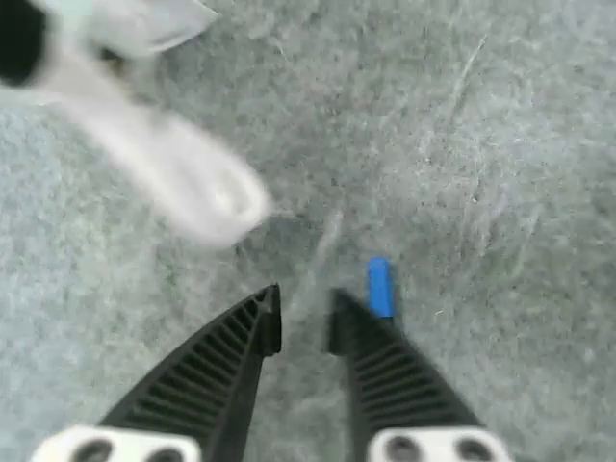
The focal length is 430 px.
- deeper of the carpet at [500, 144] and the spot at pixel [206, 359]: The carpet at [500, 144]
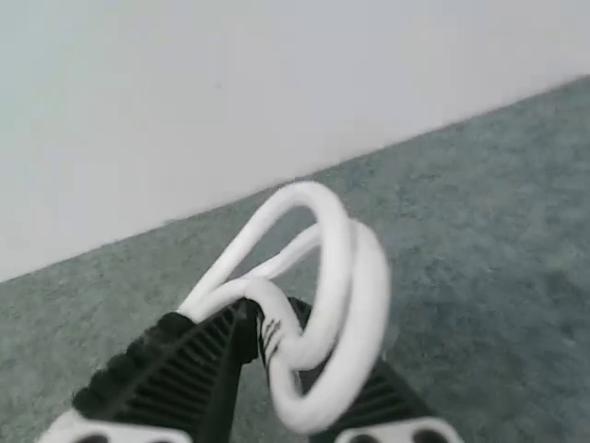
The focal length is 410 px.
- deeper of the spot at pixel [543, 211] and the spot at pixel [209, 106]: The spot at pixel [209, 106]
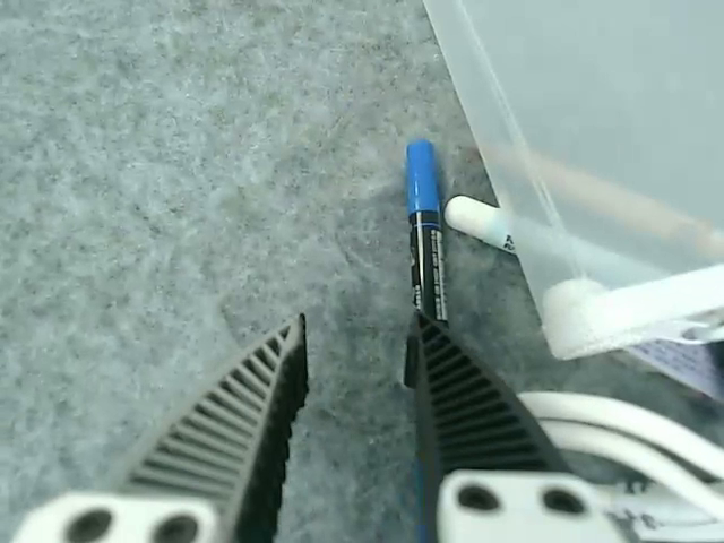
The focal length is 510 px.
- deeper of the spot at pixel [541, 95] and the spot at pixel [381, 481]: The spot at pixel [541, 95]
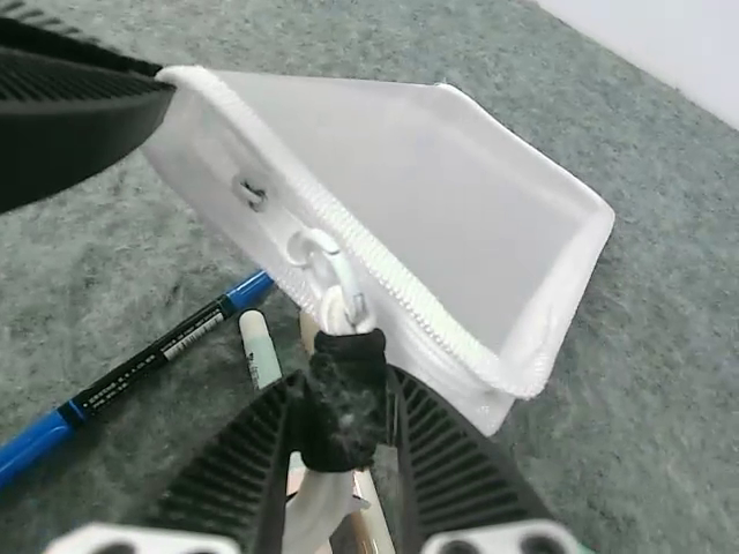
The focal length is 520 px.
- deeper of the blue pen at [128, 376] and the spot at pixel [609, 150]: The spot at pixel [609, 150]
